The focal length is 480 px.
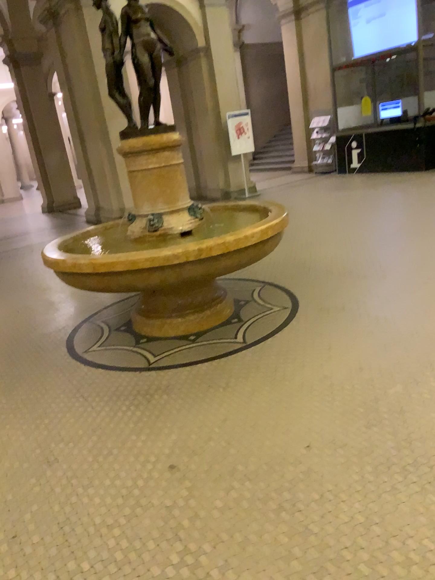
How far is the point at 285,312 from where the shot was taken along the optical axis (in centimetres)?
382

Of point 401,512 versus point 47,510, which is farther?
point 47,510

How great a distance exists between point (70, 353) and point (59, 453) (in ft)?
4.21

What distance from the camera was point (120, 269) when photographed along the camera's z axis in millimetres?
3043

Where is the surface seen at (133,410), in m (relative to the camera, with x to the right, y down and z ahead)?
(-0.48, 0.73, 2.78)

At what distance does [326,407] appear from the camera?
2.50 metres

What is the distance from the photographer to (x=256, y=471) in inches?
83.3

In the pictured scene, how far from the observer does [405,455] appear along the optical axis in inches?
81.3

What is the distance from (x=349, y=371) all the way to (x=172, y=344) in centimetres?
132

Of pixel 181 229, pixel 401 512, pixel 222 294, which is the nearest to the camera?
pixel 401 512

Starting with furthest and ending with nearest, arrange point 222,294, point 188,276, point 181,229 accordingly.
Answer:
1. point 222,294
2. point 181,229
3. point 188,276

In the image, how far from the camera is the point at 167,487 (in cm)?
211

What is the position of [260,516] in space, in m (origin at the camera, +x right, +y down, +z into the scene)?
(0.17, 0.90, 1.87)

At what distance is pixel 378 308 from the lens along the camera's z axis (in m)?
3.62

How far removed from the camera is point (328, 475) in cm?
202

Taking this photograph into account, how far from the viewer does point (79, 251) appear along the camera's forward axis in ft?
11.2

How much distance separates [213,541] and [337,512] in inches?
19.1

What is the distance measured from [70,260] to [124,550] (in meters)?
1.96

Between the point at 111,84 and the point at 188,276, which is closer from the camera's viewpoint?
the point at 188,276

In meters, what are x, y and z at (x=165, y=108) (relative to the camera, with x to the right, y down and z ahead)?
(-0.38, -1.31, 3.60)

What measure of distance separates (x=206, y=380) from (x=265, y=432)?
69 cm

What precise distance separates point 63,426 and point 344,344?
71.1 inches

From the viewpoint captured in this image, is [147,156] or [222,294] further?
[222,294]
